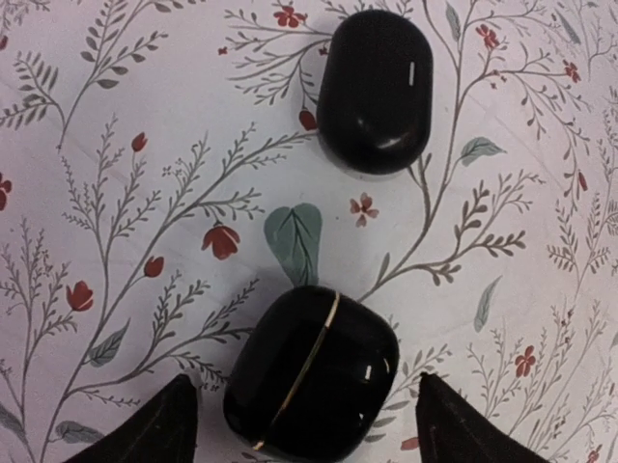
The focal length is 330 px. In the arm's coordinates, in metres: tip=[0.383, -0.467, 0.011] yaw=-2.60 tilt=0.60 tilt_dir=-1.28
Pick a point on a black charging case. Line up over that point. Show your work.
Black charging case: at (310, 383)
Spot straight below the gripper: (307, 393)
Offset right in the picture ≈ -0.002 m
Offset up in the picture ≈ 0.010 m
Picture right, in the arm's axes = (cos(yaw), sin(yaw)) = (cos(-2.60), sin(-2.60)) = (-0.857, -0.516)
Picture up, in the arm's axes = (-sin(yaw), cos(yaw)) = (0.516, -0.857)
Move = offset right × picture right + offset up × picture up = -0.002 × (-0.857, -0.516) + 0.010 × (0.516, -0.857) = (0.007, -0.008) m
Goal = tip + move = (0.383, -0.467) + (0.007, -0.008) = (0.390, -0.475) m
Distance to move = √(0.007² + (-0.008)²) = 0.011 m
Lined up already (within 0.02 m)? 0.011 < 0.02, so yes
